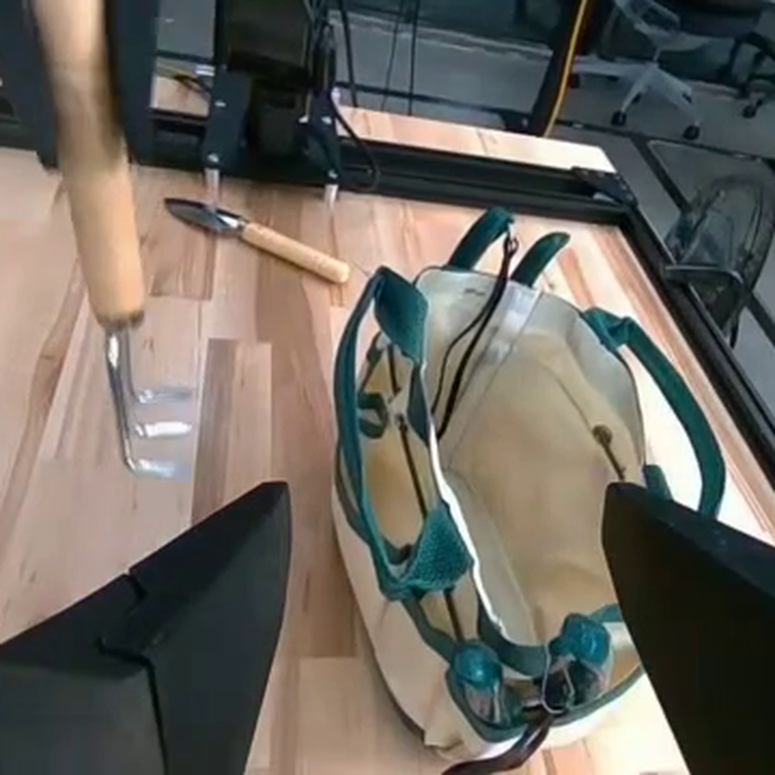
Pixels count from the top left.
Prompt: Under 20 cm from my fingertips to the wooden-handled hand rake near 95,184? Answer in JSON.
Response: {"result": true}

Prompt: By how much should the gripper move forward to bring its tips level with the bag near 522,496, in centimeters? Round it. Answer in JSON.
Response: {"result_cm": 25}

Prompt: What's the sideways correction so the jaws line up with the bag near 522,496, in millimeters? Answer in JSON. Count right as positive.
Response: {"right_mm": 61}

